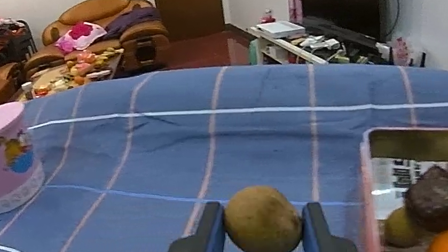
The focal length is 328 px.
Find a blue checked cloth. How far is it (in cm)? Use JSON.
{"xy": [111, 192], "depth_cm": 26.8}
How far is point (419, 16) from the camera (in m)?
1.341
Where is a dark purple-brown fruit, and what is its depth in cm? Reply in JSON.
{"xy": [434, 206], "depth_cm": 16.2}
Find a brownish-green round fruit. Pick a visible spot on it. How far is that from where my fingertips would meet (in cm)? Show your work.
Where the fingertips would meet: pixel (260, 215), depth ≈ 13.1 cm
Brownish-green round fruit: pixel (263, 220), depth ≈ 10.8 cm
Ahead = object depth - fingertip depth = 10.8 - 13.1 = -2.3 cm
Right of the fingertips ≈ 0.1 cm
Down from the fingertips ≈ -0.4 cm
Total distance = √(ahead² + right² + down²) = √((-2.3)² + 0.1² + (-0.4)²) = 2.3 cm
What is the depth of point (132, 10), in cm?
331.1
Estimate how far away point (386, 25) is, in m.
1.534
